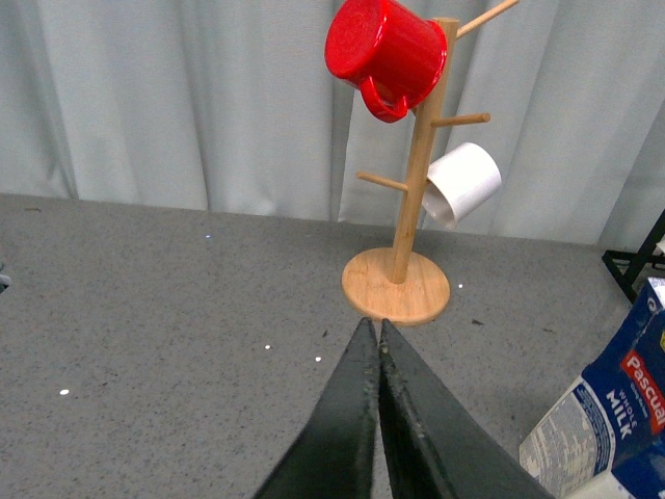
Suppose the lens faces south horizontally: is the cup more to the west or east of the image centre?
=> west
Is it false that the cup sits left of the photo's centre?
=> yes
